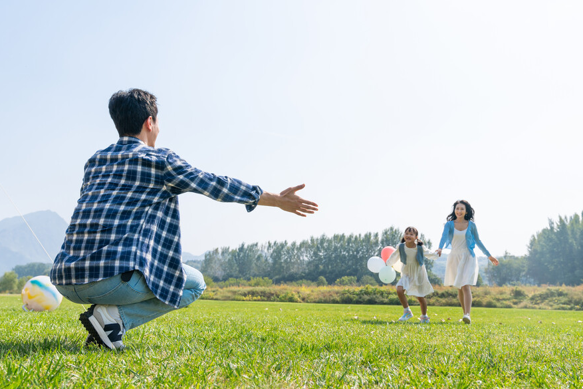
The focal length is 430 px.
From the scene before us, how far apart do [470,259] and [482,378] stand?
5.57 metres

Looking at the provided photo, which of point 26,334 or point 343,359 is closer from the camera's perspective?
point 343,359

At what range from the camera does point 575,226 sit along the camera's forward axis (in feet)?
222

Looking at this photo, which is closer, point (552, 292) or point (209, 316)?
point (209, 316)

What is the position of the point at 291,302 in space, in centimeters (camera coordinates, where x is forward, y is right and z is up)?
(2488, 1, -630)

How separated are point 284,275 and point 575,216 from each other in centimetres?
5060

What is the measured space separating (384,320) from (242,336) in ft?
14.7

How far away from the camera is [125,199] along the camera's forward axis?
9.10ft

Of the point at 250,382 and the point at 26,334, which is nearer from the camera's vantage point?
the point at 250,382

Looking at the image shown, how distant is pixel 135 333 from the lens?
396 centimetres

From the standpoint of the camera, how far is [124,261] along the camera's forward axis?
2.68m

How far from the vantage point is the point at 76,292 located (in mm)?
2793

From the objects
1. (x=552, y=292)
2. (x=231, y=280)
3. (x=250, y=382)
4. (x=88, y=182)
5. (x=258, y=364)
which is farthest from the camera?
(x=231, y=280)

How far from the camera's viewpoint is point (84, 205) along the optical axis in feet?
9.12

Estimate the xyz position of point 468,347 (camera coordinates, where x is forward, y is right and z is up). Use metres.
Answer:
(3.54, 1.48, -1.28)

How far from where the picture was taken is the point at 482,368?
101 inches

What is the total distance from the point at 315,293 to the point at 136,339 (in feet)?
76.9

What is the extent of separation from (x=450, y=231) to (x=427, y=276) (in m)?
0.94

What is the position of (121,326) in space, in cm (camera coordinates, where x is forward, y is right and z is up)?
(298, -116, -90)

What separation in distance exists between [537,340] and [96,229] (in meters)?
4.51

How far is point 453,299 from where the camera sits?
73.9ft

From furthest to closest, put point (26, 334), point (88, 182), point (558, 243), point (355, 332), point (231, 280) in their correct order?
point (558, 243), point (231, 280), point (355, 332), point (26, 334), point (88, 182)

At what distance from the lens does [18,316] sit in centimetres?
623
